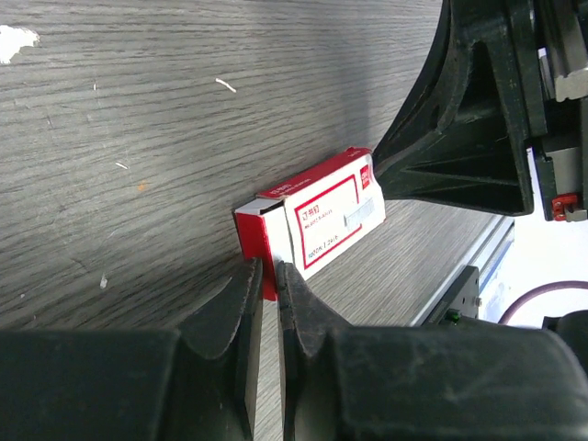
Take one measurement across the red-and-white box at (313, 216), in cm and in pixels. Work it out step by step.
Physical span ~ 3.9 cm
Endpoints: (294, 178), (334, 257)
Span in pixels = sqrt((334 - 294)**2 + (257 - 178)**2) = 89 px
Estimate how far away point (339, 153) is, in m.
0.198
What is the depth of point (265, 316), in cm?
16.7
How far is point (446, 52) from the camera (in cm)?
13.7
